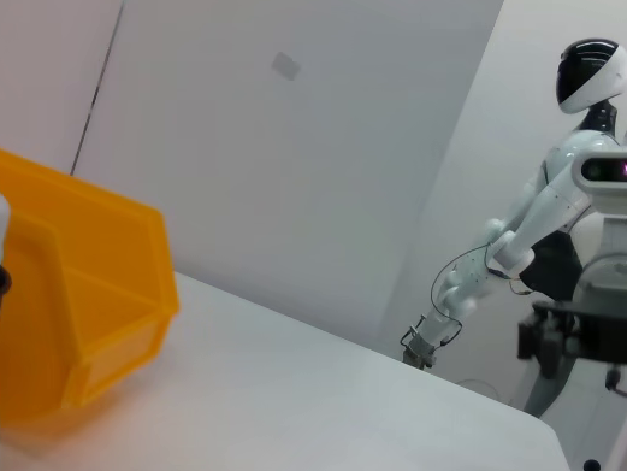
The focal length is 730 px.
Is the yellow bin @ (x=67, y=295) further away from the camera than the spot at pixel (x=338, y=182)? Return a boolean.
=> False
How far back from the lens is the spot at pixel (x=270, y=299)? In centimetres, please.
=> 85.1 centimetres.
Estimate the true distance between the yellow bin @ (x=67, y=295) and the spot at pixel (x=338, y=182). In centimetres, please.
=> 48.0 centimetres.
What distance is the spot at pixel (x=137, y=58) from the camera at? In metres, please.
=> 0.835 metres.
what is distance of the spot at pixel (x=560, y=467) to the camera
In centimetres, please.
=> 65.1 centimetres.
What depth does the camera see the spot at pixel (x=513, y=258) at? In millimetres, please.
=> 1854 millimetres.
